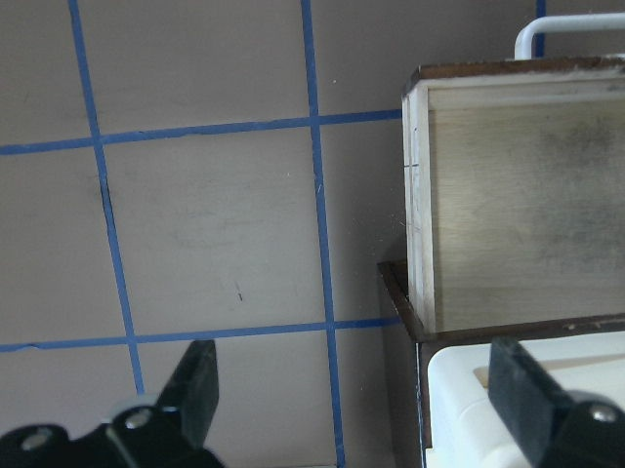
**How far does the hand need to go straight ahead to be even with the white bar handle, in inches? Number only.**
8.8

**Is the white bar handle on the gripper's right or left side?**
right

